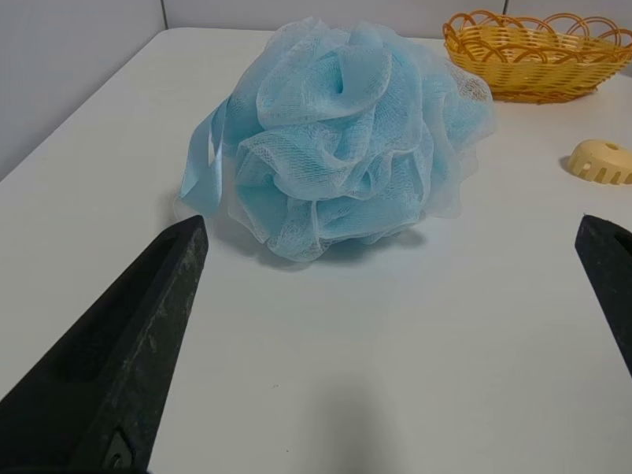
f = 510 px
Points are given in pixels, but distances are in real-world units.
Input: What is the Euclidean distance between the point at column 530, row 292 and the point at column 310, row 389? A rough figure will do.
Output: 13 centimeters
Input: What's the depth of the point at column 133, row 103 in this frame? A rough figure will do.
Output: 46 centimeters
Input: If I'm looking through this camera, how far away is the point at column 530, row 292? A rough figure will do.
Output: 26 centimeters
